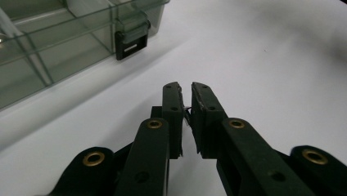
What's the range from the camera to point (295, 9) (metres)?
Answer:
Looking through the camera, point (295, 9) is about 0.271 metres away.
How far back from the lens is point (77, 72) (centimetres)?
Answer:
Along the camera's viewing axis, point (77, 72) is 12.1 centimetres out.
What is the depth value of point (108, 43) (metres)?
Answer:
Looking through the camera, point (108, 43) is about 0.121 metres away.
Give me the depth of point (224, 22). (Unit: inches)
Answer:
Point (224, 22) lies at roughly 7.9 inches from the camera.
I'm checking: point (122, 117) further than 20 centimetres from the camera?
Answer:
No
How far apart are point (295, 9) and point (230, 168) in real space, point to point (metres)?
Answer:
The estimated distance from point (230, 168) to point (295, 9) is 0.310 metres.
